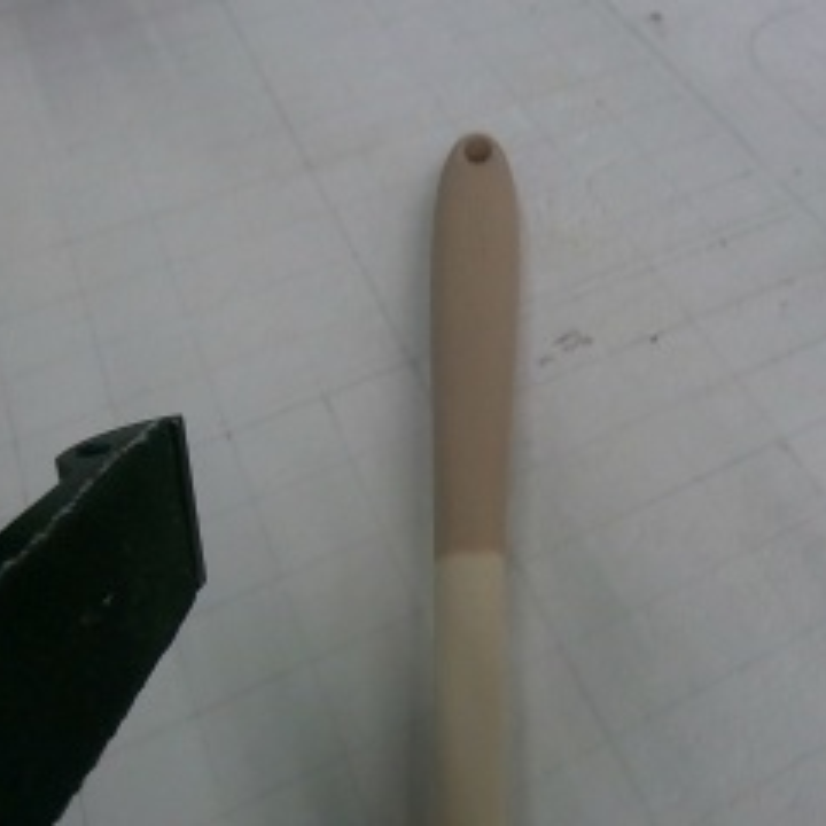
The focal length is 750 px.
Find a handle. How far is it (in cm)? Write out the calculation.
Position in the image: (473, 431)
Edge pixels: (435, 480), (511, 480)
Size in the image = 511 - 435 = 76 px
Physical size ~ 1.6 cm
Depth = focal length * physical size / size in the image = 750 * 1.6 / 76 = 15.8 cm
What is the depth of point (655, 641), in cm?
15.5
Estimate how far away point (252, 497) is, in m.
0.171
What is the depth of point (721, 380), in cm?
18.7
